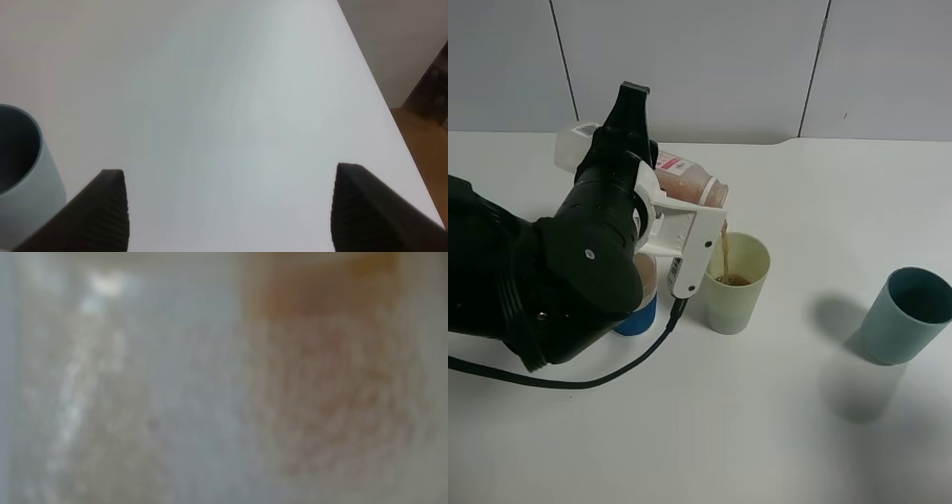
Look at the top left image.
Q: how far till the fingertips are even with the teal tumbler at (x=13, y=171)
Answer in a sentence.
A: The axial distance from the jaws to the teal tumbler at (x=13, y=171) is 0.204 meters.
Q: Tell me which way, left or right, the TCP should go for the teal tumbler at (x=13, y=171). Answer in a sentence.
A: Relative to the end effector, the teal tumbler at (x=13, y=171) falls on the left.
